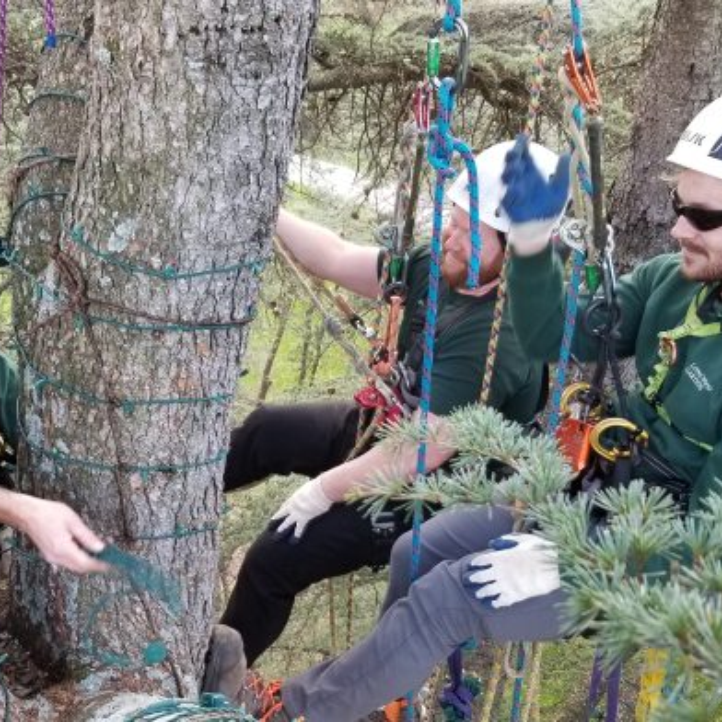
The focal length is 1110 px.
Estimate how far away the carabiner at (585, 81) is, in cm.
219.9
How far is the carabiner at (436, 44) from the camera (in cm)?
217.6
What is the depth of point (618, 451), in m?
2.62
